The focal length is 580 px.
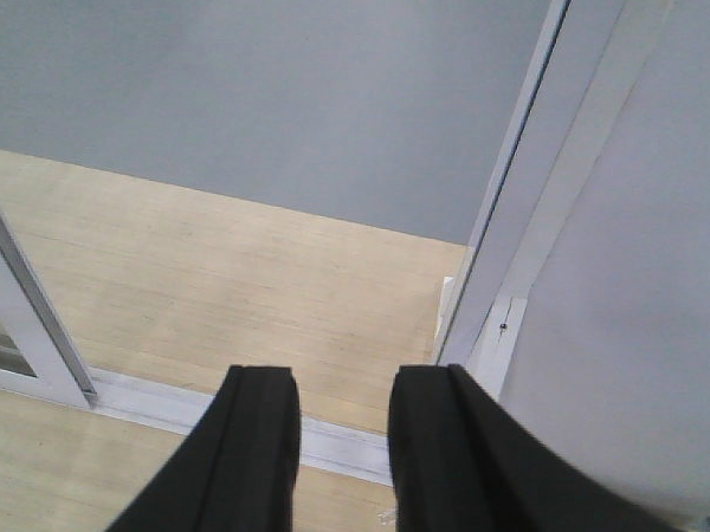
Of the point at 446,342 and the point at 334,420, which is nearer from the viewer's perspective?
the point at 446,342

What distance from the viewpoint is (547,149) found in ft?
1.501

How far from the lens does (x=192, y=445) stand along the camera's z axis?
0.092 meters

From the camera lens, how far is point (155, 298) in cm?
124.7

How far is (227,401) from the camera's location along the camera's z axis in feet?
0.336

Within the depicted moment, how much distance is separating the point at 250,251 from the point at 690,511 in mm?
954

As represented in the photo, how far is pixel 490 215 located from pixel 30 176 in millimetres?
1343

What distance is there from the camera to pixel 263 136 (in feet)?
5.385

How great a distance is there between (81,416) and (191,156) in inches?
29.96

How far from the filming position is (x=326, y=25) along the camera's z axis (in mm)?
2080

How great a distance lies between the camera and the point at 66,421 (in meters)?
1.047

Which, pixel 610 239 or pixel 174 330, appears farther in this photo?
pixel 174 330

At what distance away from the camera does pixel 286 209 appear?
145.5cm

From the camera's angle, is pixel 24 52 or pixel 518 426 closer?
pixel 518 426

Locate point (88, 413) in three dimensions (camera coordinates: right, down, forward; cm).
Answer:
(-47.7, 26.3, 105.6)

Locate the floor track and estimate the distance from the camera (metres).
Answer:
(324, 430), 1.075 metres

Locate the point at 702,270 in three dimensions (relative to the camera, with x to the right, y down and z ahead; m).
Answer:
(0.304, 0.003, 0.522)

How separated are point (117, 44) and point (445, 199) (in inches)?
47.38
